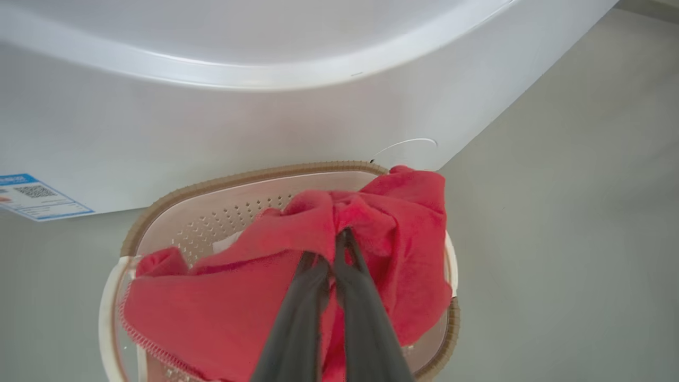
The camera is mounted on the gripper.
Q1. the spot at pixel [487, 248] further from lens than the spot at pixel [211, 185]
A1. Yes

Q2. Along the viewing direction, how far away is the spot at pixel [284, 22] in centimetres? Tell me briefly.
A2. The spot at pixel [284, 22] sits about 17.9 cm away.

Q3. What's the depth of the basket located at [254, 177] in this frame in centimetres? Tell me briefly.
A3. I'd estimate 24.7 cm.

Q4. Determine the distance from the spot at pixel [168, 196] to the basket located at [254, 177]. Answer in centimetres. Tell me briefly.
A4. roughly 7.5 cm

Q5. Along the viewing direction, how far away is the spot at pixel [125, 215] in centimetres? Tell me briefly.
A5. Close to 32.3 cm.

Q6. please estimate depth for the spot at pixel [369, 68]
Answer in centimetres. Tell me briefly.
A6. Looks like 21.2 cm.

Q7. Is the spot at pixel [78, 40] or is the spot at pixel [168, 196] the farther one from the camera? Tell me briefly.
A7. Looks like the spot at pixel [168, 196].

